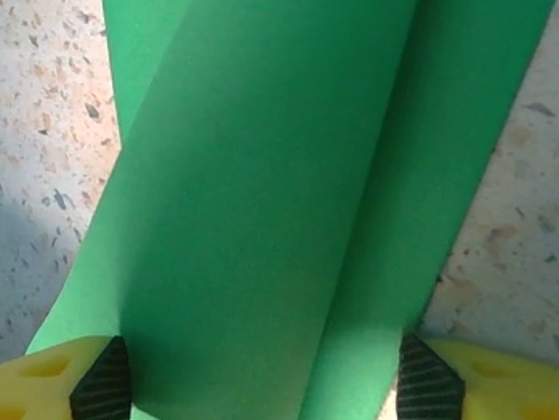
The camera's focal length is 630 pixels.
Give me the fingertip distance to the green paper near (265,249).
2.2 cm
